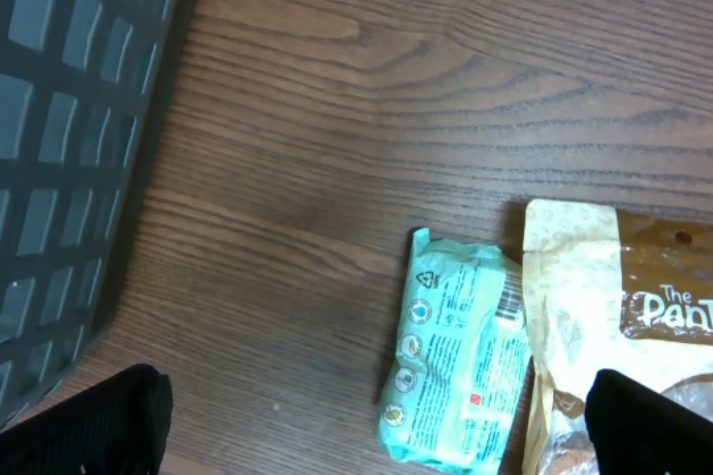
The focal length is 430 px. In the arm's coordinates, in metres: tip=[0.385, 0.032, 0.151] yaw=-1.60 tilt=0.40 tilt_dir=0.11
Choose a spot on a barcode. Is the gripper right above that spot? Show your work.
Barcode: at (510, 308)
Where the gripper would land: (386, 280)
Error right in the picture ≈ 0.066 m
Error up in the picture ≈ -0.010 m
Picture right, in the arm's axes = (cos(yaw), sin(yaw)) = (cos(-1.60), sin(-1.60)) = (-0.029, -1.000)
Picture up, in the arm's axes = (-sin(yaw), cos(yaw)) = (1.000, -0.029)
Move = error right × picture right + error up × picture up = 0.066 × (-0.029, -1.000) + (-0.010) × (1.000, -0.029) = (-0.012, -0.066) m
Goal = tip + move = (0.385, 0.032) + (-0.012, -0.066) = (0.373, -0.034) m
Distance to move = √((-0.012)² + (-0.066)²) = 0.067 m
Lined up (within 0.02 m)? 0.067 ≥ 0.02, so no
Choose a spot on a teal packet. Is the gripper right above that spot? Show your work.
Teal packet: at (454, 384)
Where the gripper would land: (386, 280)
Error right in the picture ≈ 0.038 m
Error up in the picture ≈ -0.051 m
Picture right, in the arm's axes = (cos(yaw), sin(yaw)) = (cos(-1.60), sin(-1.60)) = (-0.029, -1.000)
Picture up, in the arm's axes = (-sin(yaw), cos(yaw)) = (1.000, -0.029)
Move = error right × picture right + error up × picture up = 0.038 × (-0.029, -1.000) + (-0.051) × (1.000, -0.029) = (-0.052, -0.037) m
Goal = tip + move = (0.385, 0.032) + (-0.052, -0.037) = (0.333, -0.005) m
Distance to move = √((-0.052)² + (-0.037)²) = 0.064 m
Lined up (within 0.02 m)? 0.064 ≥ 0.02, so no
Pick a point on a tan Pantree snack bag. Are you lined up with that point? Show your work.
Tan Pantree snack bag: at (659, 296)
Where the gripper would land: (386, 280)
Error right in the picture ≈ 0.125 m
Error up in the picture ≈ 0.004 m
Picture right, in the arm's axes = (cos(yaw), sin(yaw)) = (cos(-1.60), sin(-1.60)) = (-0.029, -1.000)
Picture up, in the arm's axes = (-sin(yaw), cos(yaw)) = (1.000, -0.029)
Move = error right × picture right + error up × picture up = 0.125 × (-0.029, -1.000) + 0.004 × (1.000, -0.029) = (0.000, -0.125) m
Goal = tip + move = (0.385, 0.032) + (0.000, -0.125) = (0.385, -0.093) m
Distance to move = √(0.000² + (-0.125)²) = 0.125 m
Lined up (within 0.02 m)? 0.125 ≥ 0.02, so no
